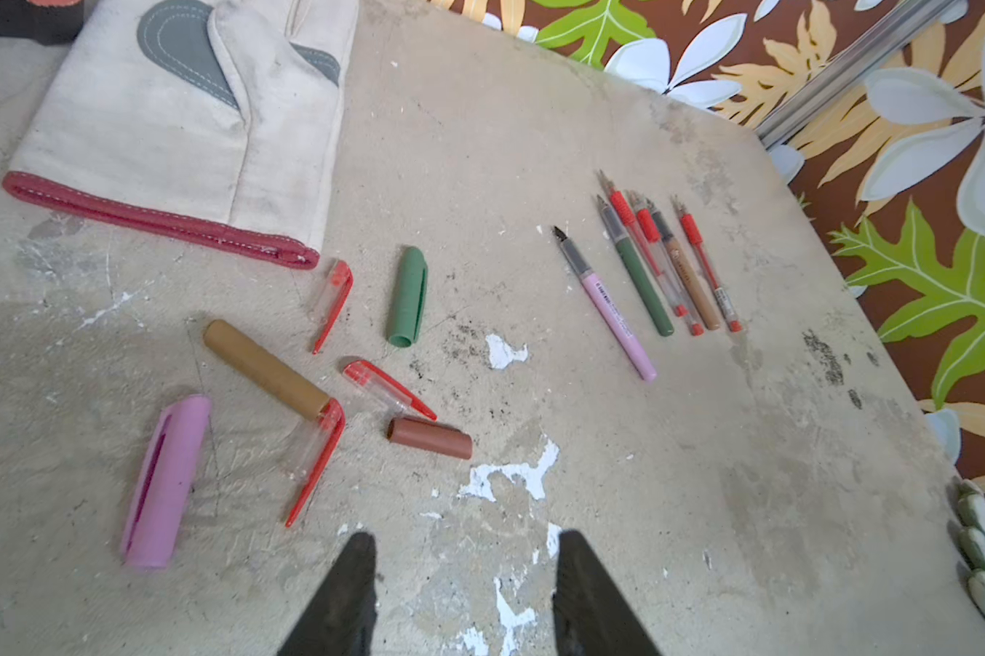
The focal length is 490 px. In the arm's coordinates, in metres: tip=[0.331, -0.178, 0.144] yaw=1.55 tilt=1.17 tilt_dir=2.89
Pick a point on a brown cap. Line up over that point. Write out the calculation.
Brown cap: pixel (413, 433)
Where the gripper would land: (306, 618)
Offset right in the image ≈ 0.035 m
Offset up in the image ≈ 0.071 m
Image right, in the arm's axes = (cos(yaw), sin(yaw)) = (cos(1.55), sin(1.55)) = (0.021, 1.000)
Image up, in the arm's axes = (-sin(yaw), cos(yaw)) = (-1.000, 0.021)
Move = offset right × image right + offset up × image up = 0.035 × (0.021, 1.000) + 0.071 × (-1.000, 0.021) = (-0.070, 0.036) m
Goal = tip + move = (0.331, -0.178) + (-0.070, 0.036) = (0.261, -0.142) m
Distance to move = √((-0.070)² + 0.036²) = 0.079 m
Lined up before the move (within 0.02 m)? 0.079 ≥ 0.02, so no
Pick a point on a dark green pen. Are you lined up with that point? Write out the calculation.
Dark green pen: pixel (622, 239)
Where the gripper would land: (306, 618)
Offset right in the image ≈ 0.202 m
Offset up in the image ≈ 0.249 m
Image right, in the arm's axes = (cos(yaw), sin(yaw)) = (cos(1.55), sin(1.55)) = (0.021, 1.000)
Image up, in the arm's axes = (-sin(yaw), cos(yaw)) = (-1.000, 0.021)
Move = offset right × image right + offset up × image up = 0.202 × (0.021, 1.000) + 0.249 × (-1.000, 0.021) = (-0.245, 0.207) m
Goal = tip + move = (0.331, -0.178) + (-0.245, 0.207) = (0.086, 0.029) m
Distance to move = √((-0.245)² + 0.207²) = 0.321 m
Lined up (within 0.02 m)? 0.321 ≥ 0.02, so no
